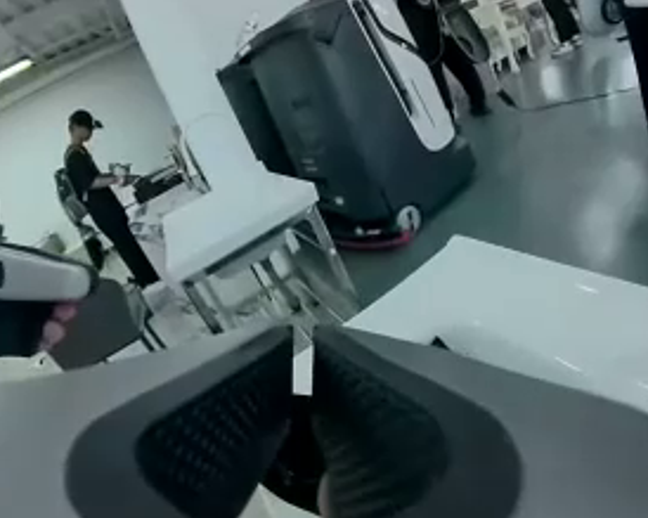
Prompt: If I'm looking through this camera, how far away is pixel 124,136 in m? Format: JSON
Response: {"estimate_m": 4.04}

Prompt: Find the distance between pixel 561,124 and the camera. Use m. Format: JSON
Response: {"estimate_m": 1.73}

Prompt: in the picture how much farther away pixel 109,344 is than pixel 464,287
Use m. Format: JSON
Response: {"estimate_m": 0.95}

Prompt: What depth does the camera see pixel 507,1 at in m? Format: JSON
Response: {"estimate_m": 2.71}

Prompt: Find the real distance, not the image one, between pixel 124,136 and pixel 547,100. Use m. Format: JSON
Response: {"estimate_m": 4.63}

Prompt: Pixel 10,192 is how far from the camera in m? Format: JSON
Response: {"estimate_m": 3.59}

Prompt: How far away does pixel 547,100 sit from the point where this was shot in m? Format: JSON
Response: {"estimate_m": 2.06}

